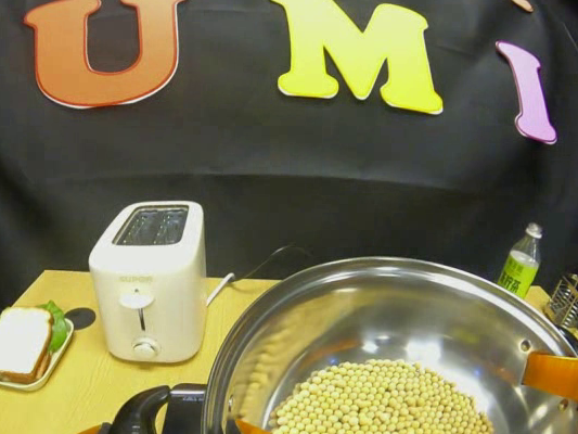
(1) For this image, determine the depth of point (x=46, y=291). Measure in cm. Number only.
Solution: 46.8
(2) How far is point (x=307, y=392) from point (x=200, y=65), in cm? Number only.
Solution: 60.5
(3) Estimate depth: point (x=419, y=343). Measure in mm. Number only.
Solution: 253
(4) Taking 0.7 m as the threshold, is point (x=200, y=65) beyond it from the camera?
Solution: No
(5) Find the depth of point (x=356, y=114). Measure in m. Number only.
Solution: 0.652
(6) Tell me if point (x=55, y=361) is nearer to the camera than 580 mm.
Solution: Yes
